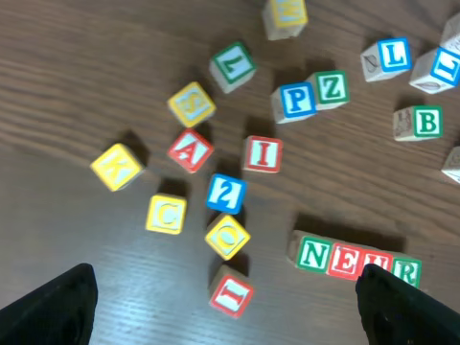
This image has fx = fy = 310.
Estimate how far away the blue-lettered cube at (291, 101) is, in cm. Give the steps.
Actual size ≈ 3.8 cm
Endpoints: (272, 105), (314, 98)
Size in the image = sqrt((314 - 272)^2 + (105 - 98)^2) = 43 px
Depth = focal length * actual size / size in the image = 310 * 3.8 / 43 = 27.4 cm
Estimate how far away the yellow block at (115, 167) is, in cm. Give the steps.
Actual size ≈ 3.3 cm
Endpoints: (102, 179), (132, 154)
Size in the image = sqrt((132 - 102)^2 + (179 - 154)^2) = 39 px
Depth = focal length * actual size / size in the image = 310 * 3.3 / 39 = 26.2 cm
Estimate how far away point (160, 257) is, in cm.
29.5
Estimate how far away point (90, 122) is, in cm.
28.9
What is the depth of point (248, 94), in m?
0.305
